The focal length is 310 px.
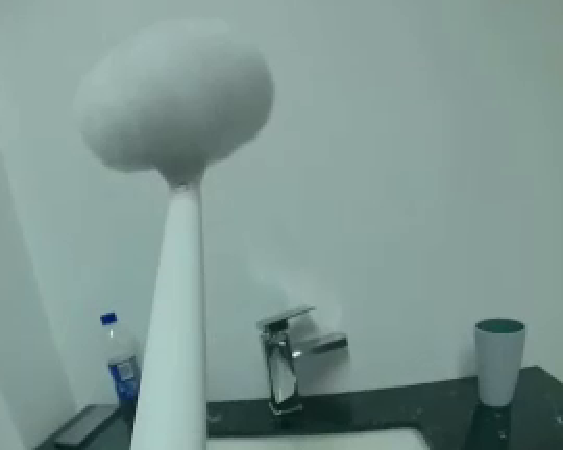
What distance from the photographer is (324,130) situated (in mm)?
660

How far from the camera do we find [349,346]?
655 millimetres

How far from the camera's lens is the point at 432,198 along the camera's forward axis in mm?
656

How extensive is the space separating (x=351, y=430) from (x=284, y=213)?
42.9 centimetres

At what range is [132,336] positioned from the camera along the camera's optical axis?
0.64 metres

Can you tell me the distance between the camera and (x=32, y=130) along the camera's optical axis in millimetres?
648

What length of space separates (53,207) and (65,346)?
36.8 centimetres

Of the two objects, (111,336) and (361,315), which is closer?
(111,336)

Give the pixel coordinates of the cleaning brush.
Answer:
[169, 301]

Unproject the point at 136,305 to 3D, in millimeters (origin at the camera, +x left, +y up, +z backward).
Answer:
(321, -171, -645)

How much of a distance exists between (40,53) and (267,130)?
0.60 m

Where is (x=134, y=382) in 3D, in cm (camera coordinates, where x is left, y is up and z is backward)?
(29.7, -32.3, -55.1)

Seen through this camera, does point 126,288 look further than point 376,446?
Yes

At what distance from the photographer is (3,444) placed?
0.41 m

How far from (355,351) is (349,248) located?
0.21 metres

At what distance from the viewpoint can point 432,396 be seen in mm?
580

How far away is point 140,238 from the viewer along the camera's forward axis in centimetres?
64.9

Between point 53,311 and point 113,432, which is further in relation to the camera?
point 53,311
